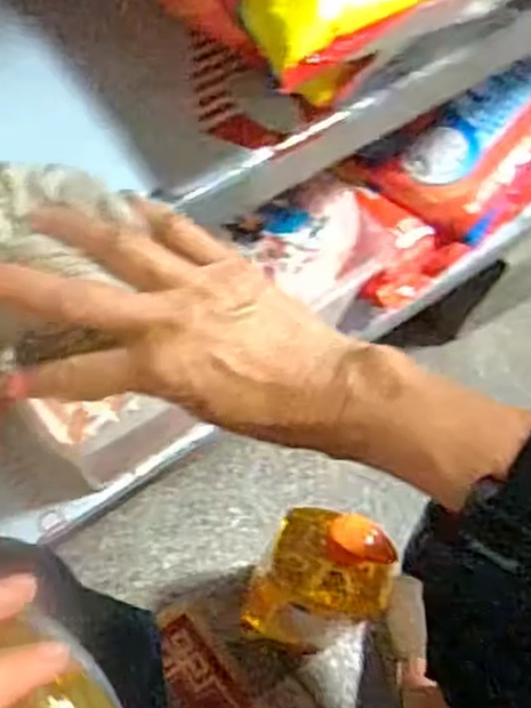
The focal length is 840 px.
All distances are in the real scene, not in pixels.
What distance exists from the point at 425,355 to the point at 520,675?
2.035 feet

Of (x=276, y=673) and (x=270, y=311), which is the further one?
(x=276, y=673)

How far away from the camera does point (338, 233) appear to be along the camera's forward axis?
0.633m

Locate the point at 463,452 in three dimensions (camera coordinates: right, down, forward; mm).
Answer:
(75, 39, 335)

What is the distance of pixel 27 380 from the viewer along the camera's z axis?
359mm

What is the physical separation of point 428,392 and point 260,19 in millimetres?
178

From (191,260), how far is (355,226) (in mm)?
301

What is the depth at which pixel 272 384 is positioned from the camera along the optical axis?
354 mm

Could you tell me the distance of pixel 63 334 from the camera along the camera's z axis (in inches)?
14.93

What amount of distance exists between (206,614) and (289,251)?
0.453m

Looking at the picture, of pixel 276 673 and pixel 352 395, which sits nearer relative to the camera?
pixel 352 395

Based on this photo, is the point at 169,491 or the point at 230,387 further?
the point at 169,491

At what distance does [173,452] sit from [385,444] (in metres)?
0.357

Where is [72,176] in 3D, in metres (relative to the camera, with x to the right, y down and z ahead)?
(-0.089, -0.081, 0.376)

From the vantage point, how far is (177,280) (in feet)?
1.176

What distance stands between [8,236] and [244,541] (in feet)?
2.075

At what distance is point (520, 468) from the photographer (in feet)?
1.084

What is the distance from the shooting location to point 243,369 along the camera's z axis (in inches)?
13.93

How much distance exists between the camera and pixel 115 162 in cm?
41.4

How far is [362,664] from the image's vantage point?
87.2 centimetres

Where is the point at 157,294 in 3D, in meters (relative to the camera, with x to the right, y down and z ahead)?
(-0.047, -0.025, 0.354)
